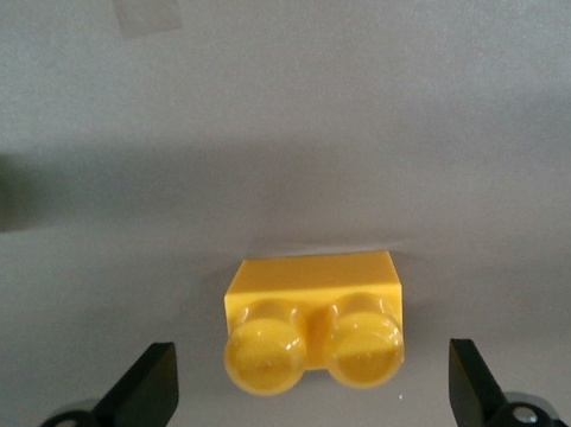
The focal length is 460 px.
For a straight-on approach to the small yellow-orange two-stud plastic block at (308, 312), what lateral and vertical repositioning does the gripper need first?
left 0.2 cm and up 1.4 cm
